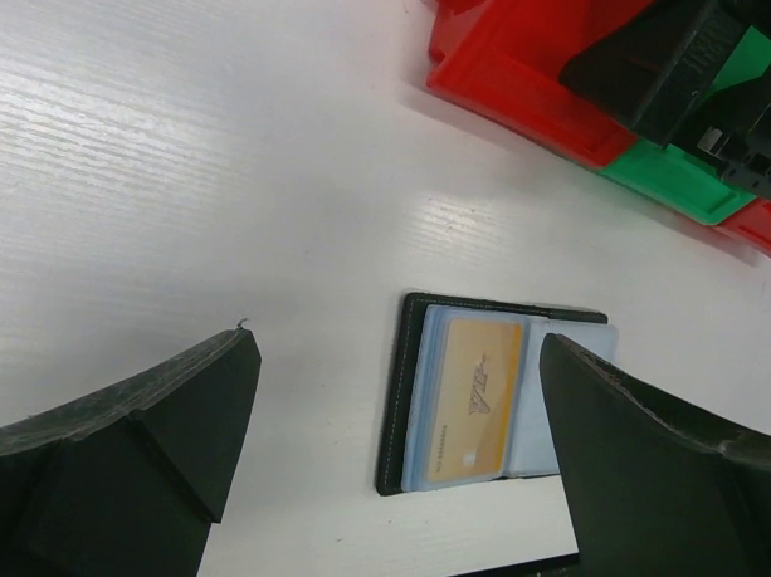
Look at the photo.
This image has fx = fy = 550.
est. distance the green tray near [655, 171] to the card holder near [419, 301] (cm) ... 16.4
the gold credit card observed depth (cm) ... 29.4
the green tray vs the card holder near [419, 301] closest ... card holder
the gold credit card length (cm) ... 8.6
